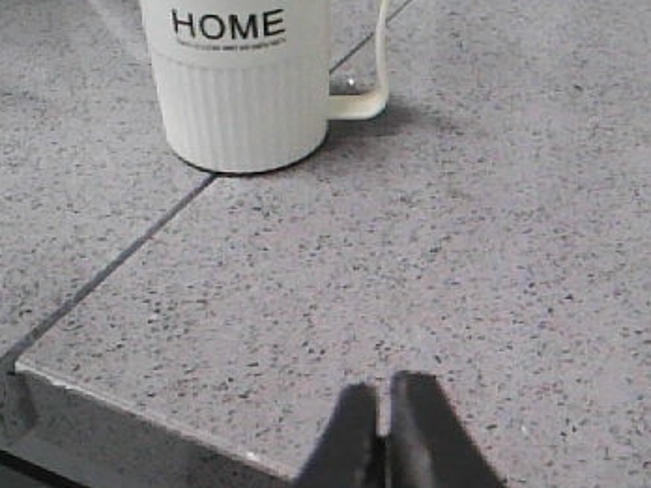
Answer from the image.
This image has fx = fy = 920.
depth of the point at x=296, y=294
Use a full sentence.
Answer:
The z-distance from the camera to the point at x=296, y=294 is 34.9 centimetres.
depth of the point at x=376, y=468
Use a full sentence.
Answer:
The z-distance from the camera to the point at x=376, y=468 is 10.7 centimetres.
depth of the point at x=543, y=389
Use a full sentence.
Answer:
The z-distance from the camera to the point at x=543, y=389 is 30.7 centimetres.
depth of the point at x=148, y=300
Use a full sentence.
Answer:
The z-distance from the camera to the point at x=148, y=300 is 34.9 centimetres.
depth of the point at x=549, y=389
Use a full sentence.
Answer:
The z-distance from the camera to the point at x=549, y=389 is 30.7 centimetres.
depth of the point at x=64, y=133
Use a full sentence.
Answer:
The z-distance from the camera to the point at x=64, y=133 is 44.2 centimetres.
